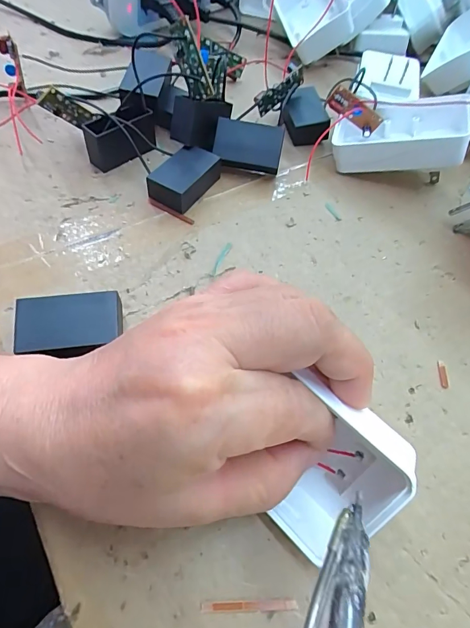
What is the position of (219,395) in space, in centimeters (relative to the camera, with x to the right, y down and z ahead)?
(-0.4, 2.2, 10.8)

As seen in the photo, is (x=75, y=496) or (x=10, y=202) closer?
(x=75, y=496)

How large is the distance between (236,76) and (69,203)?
20.5 cm

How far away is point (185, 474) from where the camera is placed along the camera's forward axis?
0.366 ft

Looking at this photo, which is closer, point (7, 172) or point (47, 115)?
point (7, 172)

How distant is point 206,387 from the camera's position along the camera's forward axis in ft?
0.347

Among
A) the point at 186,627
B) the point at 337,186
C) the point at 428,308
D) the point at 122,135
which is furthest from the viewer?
the point at 337,186

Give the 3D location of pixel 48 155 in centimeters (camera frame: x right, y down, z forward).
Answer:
(-13.5, -11.5, 28.2)

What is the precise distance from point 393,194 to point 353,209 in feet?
0.130

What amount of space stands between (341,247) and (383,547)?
0.560ft

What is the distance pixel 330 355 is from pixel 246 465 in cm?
4.9

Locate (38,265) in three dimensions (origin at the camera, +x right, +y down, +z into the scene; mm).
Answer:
(-115, -29, 230)

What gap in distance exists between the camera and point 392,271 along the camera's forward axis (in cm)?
25.1

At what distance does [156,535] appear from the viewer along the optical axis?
16.1cm

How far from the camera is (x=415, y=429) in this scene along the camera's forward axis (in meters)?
0.194

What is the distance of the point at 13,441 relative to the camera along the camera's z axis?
128mm

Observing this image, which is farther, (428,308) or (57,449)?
(428,308)

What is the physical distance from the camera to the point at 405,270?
0.824 ft

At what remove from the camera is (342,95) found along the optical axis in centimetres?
28.8

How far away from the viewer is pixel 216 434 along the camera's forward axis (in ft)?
0.348

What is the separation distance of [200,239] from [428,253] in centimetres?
15.2

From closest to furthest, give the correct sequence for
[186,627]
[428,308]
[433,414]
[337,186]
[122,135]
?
[186,627], [433,414], [428,308], [122,135], [337,186]

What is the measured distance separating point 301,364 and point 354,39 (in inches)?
16.18
